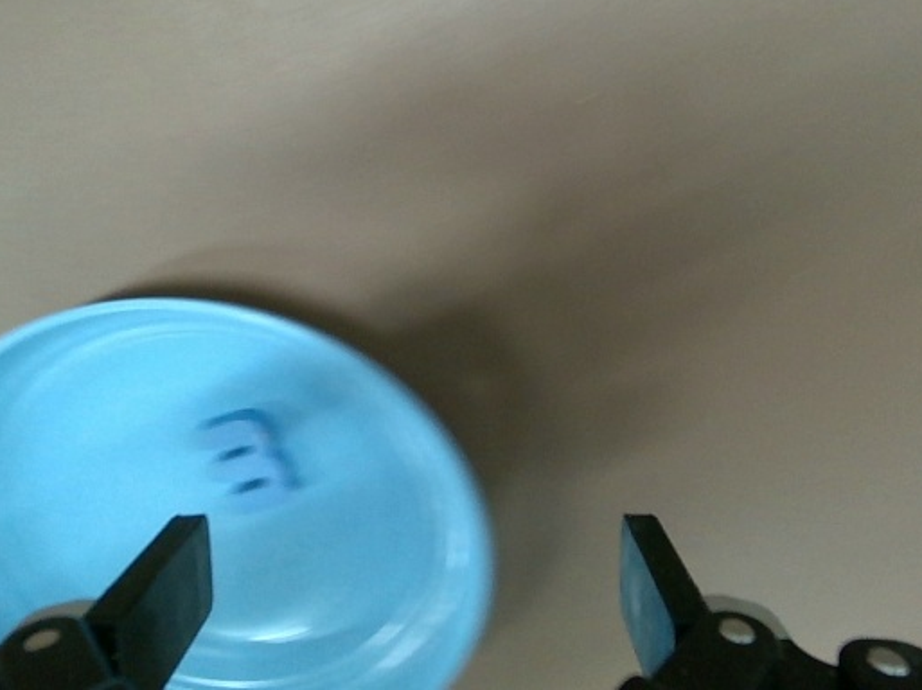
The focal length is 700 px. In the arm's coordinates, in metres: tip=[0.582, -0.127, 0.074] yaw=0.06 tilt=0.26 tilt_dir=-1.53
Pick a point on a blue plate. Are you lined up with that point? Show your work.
Blue plate: at (8, 439)
Going straight down, the gripper lands at: (432, 367)
Error right in the image ≈ -0.149 m
Error up in the image ≈ -0.021 m
Image right, in the arm's axes = (cos(yaw), sin(yaw)) = (cos(0.06), sin(0.06)) = (0.998, 0.060)
Image up, in the arm's axes = (-sin(yaw), cos(yaw)) = (-0.060, 0.998)
Move = error right × image right + error up × image up = -0.149 × (0.998, 0.060) + (-0.021) × (-0.060, 0.998) = (-0.147, -0.030) m
Goal = tip + move = (0.582, -0.127) + (-0.147, -0.030) = (0.435, -0.157) m
Distance to move = √((-0.147)² + (-0.030)²) = 0.150 m
Lined up (within 0.02 m)? 0.150 ≥ 0.02, so no
